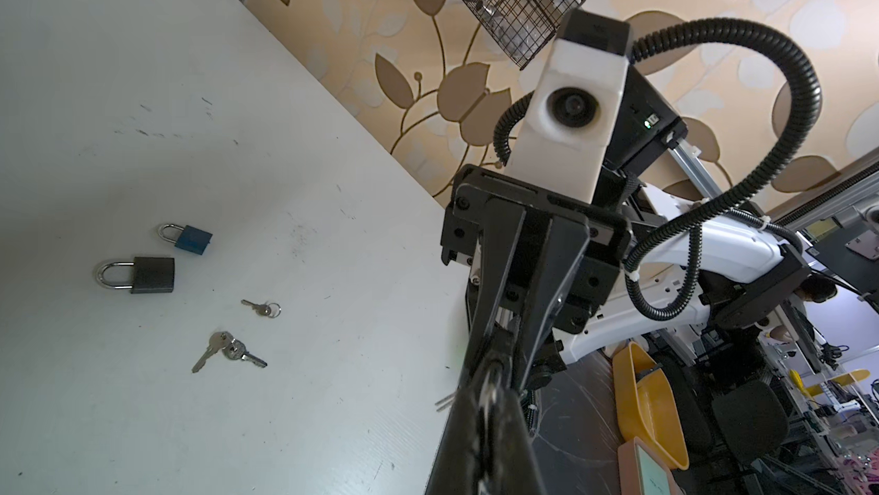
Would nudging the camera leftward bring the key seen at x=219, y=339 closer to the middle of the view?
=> yes
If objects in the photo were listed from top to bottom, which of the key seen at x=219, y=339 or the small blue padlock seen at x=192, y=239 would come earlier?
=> the small blue padlock
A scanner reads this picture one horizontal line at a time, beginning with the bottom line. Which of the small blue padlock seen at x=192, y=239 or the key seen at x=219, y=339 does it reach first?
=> the key
